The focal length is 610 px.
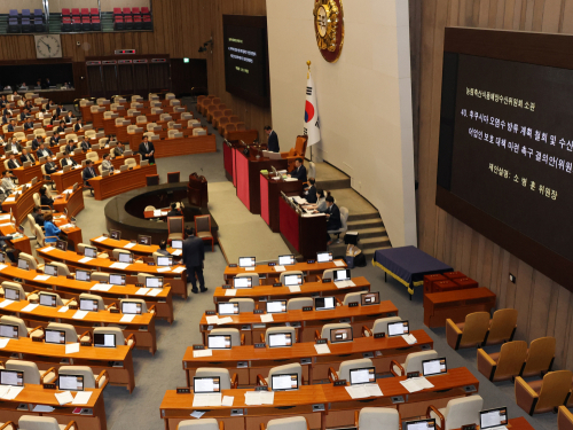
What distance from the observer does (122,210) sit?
16.2 m

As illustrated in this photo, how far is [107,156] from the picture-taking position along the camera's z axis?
19781mm

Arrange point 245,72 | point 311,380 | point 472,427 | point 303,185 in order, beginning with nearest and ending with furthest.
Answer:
point 472,427 → point 311,380 → point 303,185 → point 245,72

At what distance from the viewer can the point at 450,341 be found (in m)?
10.0

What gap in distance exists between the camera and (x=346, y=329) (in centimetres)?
907

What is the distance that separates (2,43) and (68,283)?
2389 cm

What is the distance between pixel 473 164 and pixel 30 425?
7581 millimetres

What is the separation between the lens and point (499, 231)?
969 centimetres

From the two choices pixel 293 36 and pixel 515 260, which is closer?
pixel 515 260

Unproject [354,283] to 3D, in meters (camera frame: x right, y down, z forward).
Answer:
(1.26, 1.27, 11.31)

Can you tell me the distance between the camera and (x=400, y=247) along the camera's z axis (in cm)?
1302

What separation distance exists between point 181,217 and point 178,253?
2028 mm

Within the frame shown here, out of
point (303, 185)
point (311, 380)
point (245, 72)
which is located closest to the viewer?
point (311, 380)

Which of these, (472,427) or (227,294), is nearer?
(472,427)

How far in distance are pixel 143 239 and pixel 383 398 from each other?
7696mm

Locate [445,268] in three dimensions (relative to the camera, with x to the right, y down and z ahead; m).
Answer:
(3.03, 1.03, 11.68)

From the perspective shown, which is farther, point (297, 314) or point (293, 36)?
point (293, 36)

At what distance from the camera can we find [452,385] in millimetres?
7735

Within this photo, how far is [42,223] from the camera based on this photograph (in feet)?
47.8

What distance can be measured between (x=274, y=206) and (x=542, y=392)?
8.22m

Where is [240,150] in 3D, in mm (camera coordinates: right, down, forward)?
(-1308, -1809, 17300)

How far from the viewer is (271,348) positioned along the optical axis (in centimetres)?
888

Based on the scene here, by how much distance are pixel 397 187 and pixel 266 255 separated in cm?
325
